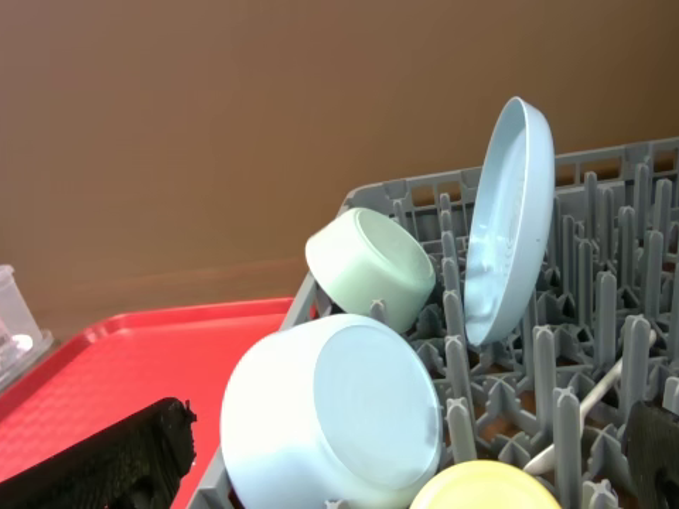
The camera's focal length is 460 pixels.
> Which horizontal and vertical shift centers the end effector on the small yellow cup in cm? Round it. Spell it out.
right by three centimetres, then down by eight centimetres
> With 3 centimetres more along my pointing direction, would I still be short of the small yellow cup?
yes
